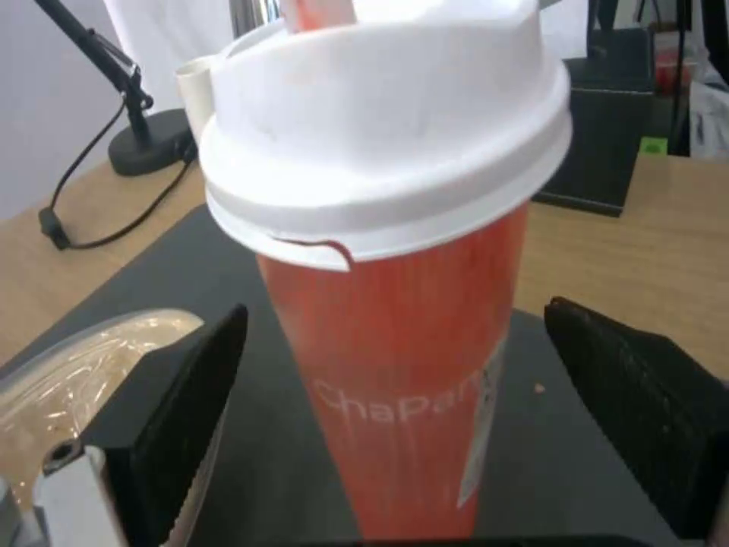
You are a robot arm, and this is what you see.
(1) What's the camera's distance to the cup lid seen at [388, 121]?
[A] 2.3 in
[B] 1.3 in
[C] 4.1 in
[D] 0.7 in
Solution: A
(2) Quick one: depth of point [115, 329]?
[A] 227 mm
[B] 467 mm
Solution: A
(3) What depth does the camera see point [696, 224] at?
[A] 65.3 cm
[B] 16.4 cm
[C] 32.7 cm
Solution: C
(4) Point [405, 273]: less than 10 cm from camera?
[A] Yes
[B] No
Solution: A
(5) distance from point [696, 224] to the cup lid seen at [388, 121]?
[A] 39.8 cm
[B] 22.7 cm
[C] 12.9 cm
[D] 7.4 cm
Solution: A
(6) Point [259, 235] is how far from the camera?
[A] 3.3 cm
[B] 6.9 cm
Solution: B
